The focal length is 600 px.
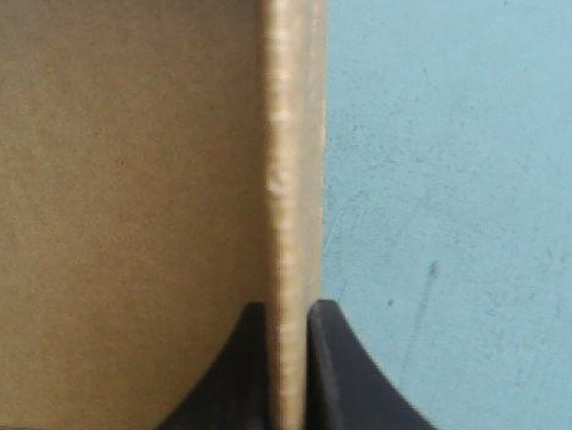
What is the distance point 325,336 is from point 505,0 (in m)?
0.429

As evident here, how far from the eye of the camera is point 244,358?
0.096 meters

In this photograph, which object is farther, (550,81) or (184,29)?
(550,81)

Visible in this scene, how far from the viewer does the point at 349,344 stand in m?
0.101

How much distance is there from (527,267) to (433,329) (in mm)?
79

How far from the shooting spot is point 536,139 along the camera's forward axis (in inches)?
17.02

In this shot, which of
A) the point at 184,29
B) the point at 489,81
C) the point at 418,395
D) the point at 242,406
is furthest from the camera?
the point at 489,81

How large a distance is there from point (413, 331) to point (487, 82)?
0.190m

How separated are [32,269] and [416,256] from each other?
28.5 centimetres

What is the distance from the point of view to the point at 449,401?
1.274ft

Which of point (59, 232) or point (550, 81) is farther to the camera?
point (550, 81)

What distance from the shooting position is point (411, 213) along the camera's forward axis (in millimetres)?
413

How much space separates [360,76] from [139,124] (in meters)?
0.301

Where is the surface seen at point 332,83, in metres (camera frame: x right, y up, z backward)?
(0.034, 0.095, -0.430)

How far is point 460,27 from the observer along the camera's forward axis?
448 millimetres

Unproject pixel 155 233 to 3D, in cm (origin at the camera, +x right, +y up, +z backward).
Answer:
(-3.6, -0.5, -16.5)

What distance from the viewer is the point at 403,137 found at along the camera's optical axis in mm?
425

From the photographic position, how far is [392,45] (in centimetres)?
44.0

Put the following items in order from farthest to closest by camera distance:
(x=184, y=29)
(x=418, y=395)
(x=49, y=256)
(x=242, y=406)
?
(x=418, y=395) > (x=49, y=256) > (x=184, y=29) > (x=242, y=406)

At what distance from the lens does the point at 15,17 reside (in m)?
0.155

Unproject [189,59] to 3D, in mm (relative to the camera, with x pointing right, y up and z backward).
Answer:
(-25, 40, -152)

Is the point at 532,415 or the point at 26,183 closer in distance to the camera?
the point at 26,183

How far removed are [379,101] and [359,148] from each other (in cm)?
3.9
